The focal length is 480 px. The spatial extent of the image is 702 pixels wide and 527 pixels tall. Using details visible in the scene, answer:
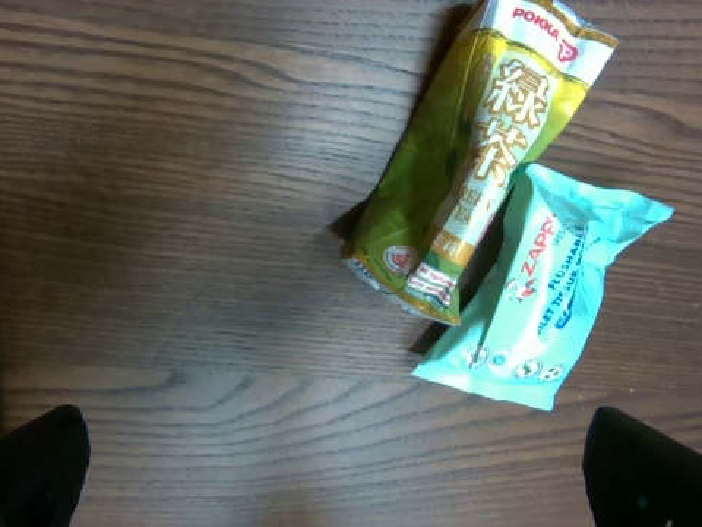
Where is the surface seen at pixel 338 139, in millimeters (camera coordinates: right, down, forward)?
(-6, -58, 224)

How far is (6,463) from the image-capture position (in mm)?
70

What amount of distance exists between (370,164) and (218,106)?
7.5 centimetres

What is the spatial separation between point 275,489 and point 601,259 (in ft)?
0.708

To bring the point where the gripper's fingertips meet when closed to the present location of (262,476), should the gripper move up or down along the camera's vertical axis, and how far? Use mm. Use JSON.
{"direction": "down", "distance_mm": 89}

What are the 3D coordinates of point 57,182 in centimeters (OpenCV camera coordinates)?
(-13.4, -3.7, 21.0)

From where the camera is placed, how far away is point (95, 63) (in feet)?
0.653

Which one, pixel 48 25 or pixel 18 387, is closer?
pixel 48 25

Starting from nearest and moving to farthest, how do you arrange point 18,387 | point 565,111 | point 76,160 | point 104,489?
point 565,111
point 76,160
point 18,387
point 104,489

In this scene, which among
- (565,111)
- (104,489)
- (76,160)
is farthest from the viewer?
(104,489)

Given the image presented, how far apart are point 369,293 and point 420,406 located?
0.076m

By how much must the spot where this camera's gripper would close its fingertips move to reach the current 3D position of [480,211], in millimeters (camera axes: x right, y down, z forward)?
(53, -53, 81)

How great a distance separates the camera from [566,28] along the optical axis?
0.180 meters

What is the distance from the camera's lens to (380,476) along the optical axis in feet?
0.926

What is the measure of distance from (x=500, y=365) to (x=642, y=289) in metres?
0.102

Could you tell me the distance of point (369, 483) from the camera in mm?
283

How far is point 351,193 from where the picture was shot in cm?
23.2

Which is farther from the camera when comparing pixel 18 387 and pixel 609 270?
pixel 609 270

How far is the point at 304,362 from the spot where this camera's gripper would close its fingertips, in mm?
161

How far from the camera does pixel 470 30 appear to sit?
7.42 inches

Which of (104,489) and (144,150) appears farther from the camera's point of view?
(104,489)

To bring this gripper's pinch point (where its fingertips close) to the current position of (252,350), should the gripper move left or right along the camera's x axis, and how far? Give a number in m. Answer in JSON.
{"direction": "left", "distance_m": 0.046}

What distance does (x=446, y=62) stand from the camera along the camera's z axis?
20.3 cm

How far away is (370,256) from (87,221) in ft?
0.444

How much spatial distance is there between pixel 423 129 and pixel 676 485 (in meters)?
0.171

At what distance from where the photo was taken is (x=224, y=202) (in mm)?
224

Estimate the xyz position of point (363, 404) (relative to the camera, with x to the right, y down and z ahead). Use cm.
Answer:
(0.7, 7.9, 26.7)
